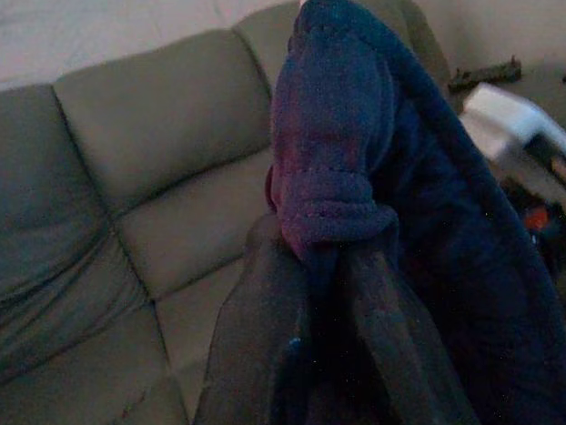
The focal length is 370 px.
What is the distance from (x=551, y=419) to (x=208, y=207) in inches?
33.31

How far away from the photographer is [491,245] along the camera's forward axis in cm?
9.7

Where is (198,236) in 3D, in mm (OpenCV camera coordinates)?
(-202, 57, 888)

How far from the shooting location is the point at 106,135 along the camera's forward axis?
0.83m

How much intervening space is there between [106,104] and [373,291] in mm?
912

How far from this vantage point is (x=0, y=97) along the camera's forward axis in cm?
78.1

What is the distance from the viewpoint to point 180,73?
34.08 inches

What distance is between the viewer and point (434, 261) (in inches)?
4.13

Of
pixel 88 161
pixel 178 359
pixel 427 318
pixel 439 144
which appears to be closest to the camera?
pixel 427 318

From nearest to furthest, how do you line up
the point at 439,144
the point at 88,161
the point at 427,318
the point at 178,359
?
1. the point at 427,318
2. the point at 439,144
3. the point at 178,359
4. the point at 88,161

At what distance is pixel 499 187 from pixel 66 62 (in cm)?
107.7

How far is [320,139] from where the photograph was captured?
73 mm

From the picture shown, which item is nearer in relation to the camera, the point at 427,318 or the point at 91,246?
the point at 427,318

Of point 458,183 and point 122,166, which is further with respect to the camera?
point 122,166

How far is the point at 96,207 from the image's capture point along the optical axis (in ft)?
2.81

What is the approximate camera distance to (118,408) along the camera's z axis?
0.60m

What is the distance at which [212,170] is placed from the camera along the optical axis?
93.8 centimetres

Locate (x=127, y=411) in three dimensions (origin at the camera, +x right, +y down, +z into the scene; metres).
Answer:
(-0.250, 0.322, 0.590)

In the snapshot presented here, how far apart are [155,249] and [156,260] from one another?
0.03 meters

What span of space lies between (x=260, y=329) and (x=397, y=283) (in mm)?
26

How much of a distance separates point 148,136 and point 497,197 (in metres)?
0.86

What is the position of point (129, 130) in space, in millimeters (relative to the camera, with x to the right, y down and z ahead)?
(-349, -187, 839)
